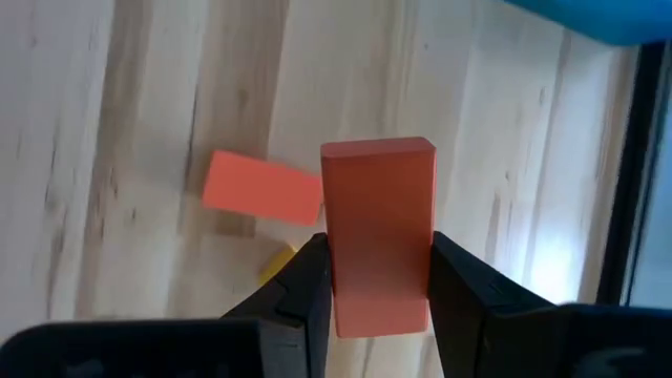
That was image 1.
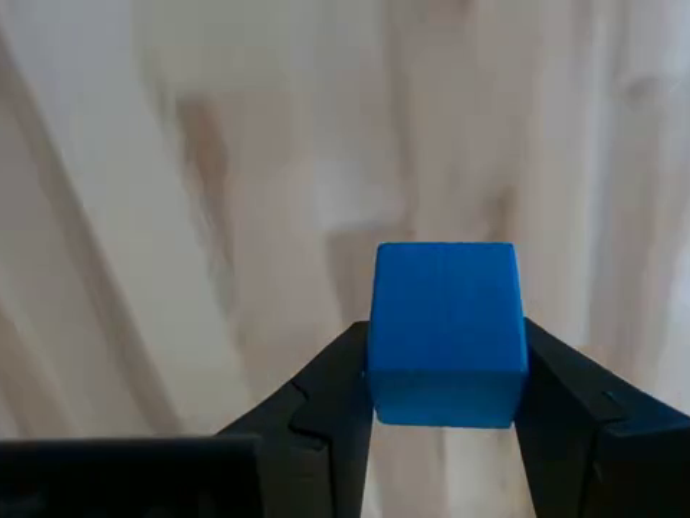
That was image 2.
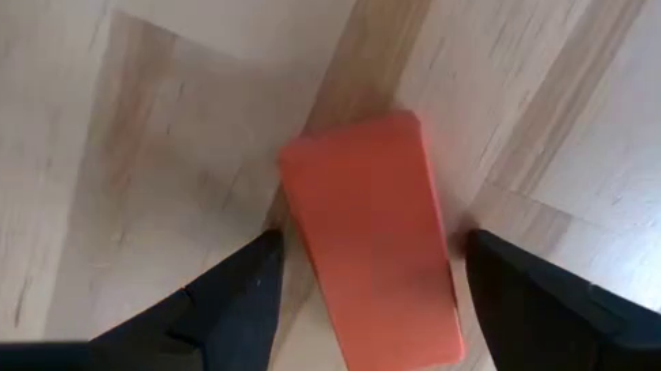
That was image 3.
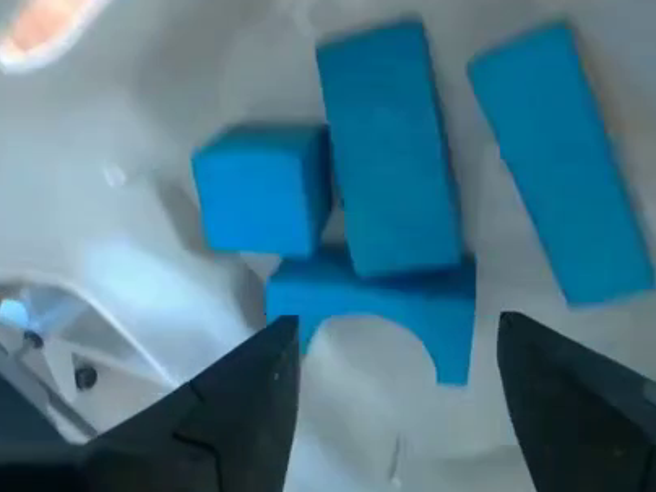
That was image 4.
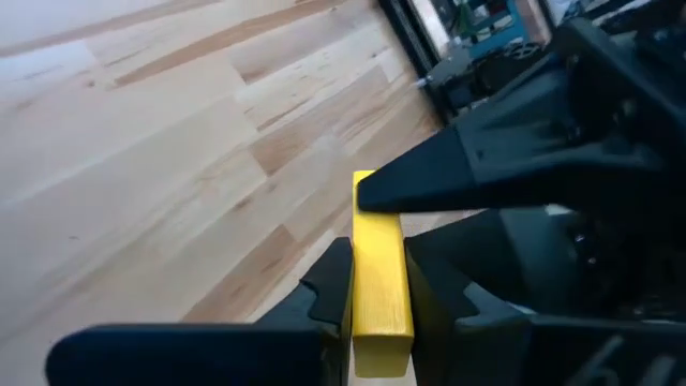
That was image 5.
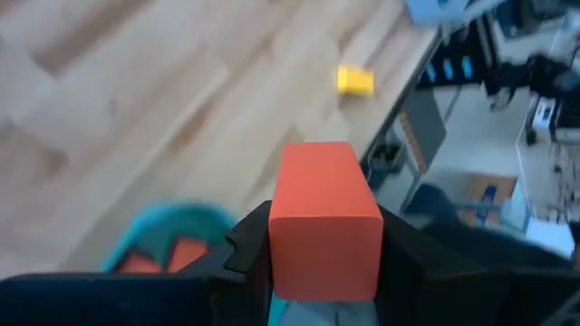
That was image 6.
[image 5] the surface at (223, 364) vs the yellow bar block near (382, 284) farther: The yellow bar block near (382, 284).
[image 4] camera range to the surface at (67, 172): 0.144 meters.
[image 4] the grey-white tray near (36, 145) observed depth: 0.133 meters.
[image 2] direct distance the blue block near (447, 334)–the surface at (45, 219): 0.175 meters.
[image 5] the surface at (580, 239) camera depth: 0.132 meters.
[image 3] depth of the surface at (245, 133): 0.096 meters.
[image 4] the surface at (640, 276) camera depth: 0.131 meters.
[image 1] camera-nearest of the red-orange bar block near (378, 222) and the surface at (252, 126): The red-orange bar block near (378, 222).
